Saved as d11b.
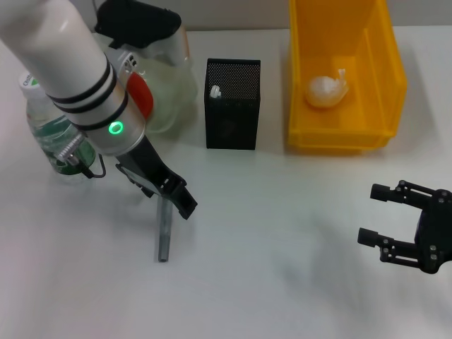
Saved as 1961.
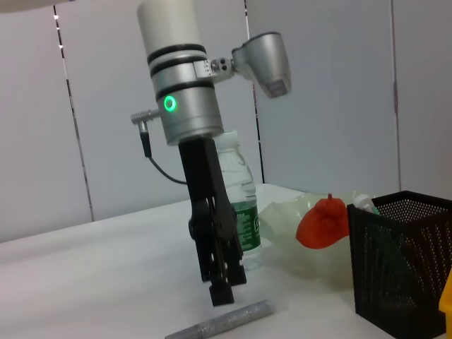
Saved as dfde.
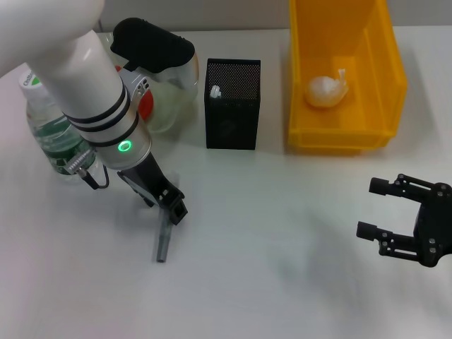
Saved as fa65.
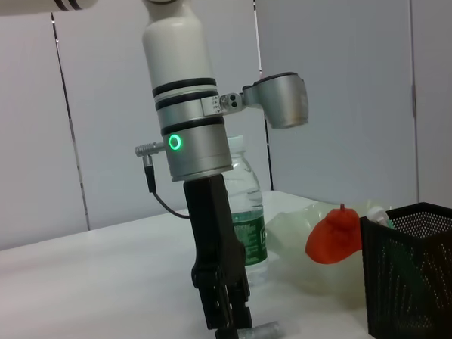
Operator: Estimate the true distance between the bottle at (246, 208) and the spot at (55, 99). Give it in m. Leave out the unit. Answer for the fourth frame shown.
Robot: 0.507
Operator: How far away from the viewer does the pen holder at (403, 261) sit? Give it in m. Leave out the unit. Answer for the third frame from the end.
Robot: 0.348
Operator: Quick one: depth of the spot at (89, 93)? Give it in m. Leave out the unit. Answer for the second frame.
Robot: 0.872
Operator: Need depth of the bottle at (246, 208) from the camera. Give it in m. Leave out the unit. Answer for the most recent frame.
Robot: 0.526
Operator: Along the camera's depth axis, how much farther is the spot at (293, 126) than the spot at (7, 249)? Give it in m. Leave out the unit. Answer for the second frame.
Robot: 0.154
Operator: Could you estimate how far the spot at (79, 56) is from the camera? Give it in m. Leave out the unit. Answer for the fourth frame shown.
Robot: 0.866
